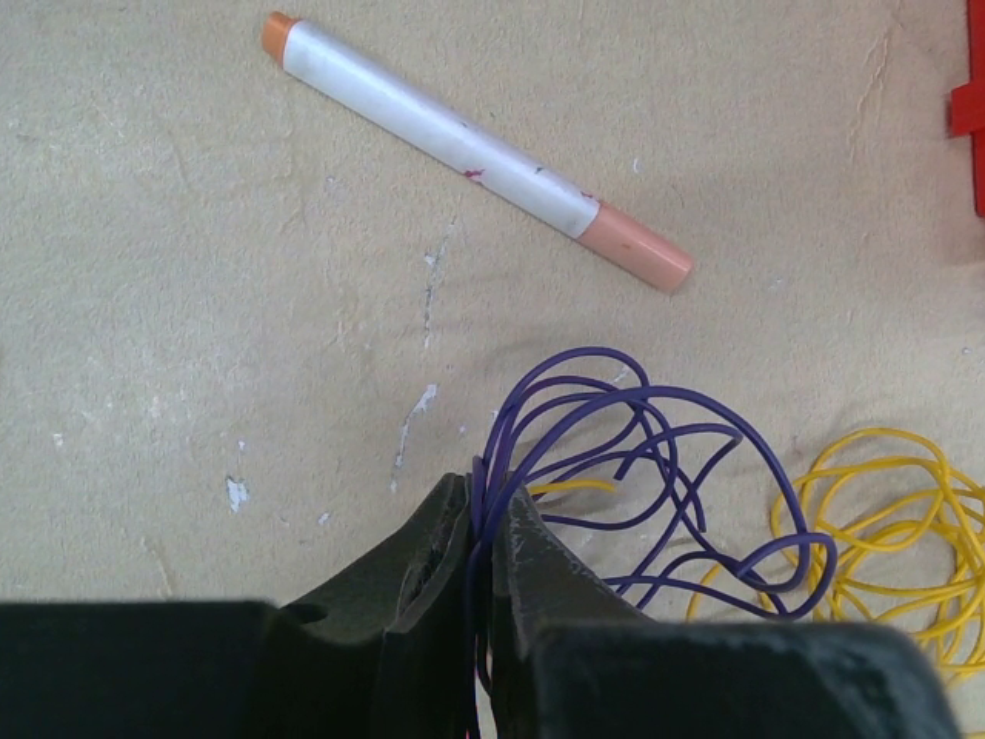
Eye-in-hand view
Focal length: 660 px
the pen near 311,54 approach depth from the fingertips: 8.1 cm
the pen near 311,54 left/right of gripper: Left
